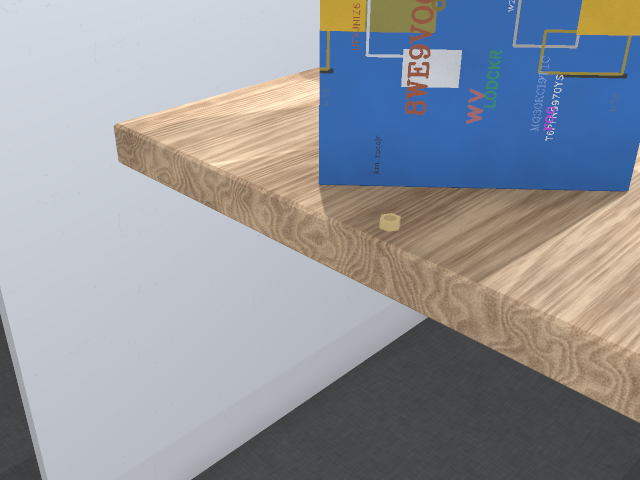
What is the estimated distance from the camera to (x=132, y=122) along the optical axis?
49.1 centimetres

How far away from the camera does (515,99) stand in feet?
1.232

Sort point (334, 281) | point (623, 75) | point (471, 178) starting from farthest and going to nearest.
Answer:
point (334, 281), point (471, 178), point (623, 75)

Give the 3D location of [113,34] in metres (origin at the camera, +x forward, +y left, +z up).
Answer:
(0.752, 0.215, 0.214)

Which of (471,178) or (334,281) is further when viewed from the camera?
(334,281)

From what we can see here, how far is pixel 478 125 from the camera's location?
15.08 inches

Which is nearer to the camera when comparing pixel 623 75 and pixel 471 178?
pixel 623 75

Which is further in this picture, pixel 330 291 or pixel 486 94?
pixel 330 291

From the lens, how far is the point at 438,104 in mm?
378

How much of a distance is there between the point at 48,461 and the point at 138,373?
0.148 m

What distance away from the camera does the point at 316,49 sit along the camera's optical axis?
3.205 ft

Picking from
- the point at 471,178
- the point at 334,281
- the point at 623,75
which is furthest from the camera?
the point at 334,281

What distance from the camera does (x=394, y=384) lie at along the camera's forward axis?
51.00 inches

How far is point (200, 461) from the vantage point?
3.614ft

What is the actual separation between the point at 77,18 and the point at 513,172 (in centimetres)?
50.7

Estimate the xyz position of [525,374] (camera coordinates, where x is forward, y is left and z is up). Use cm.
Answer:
(132.2, -37.5, -24.6)

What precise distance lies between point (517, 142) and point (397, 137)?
0.064m

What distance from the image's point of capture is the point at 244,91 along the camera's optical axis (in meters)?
0.552

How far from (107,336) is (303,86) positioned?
469 mm

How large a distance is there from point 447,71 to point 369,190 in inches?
2.97

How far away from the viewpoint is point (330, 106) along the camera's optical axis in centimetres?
38.1

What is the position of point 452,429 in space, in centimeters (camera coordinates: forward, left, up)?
(119.7, -21.9, -31.3)

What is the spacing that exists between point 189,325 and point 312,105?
1.751ft
